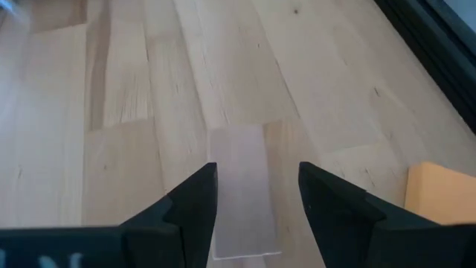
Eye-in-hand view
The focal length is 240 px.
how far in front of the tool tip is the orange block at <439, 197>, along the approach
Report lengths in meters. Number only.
0.006
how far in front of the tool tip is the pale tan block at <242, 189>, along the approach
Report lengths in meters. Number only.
0.025
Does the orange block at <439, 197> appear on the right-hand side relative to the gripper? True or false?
True.
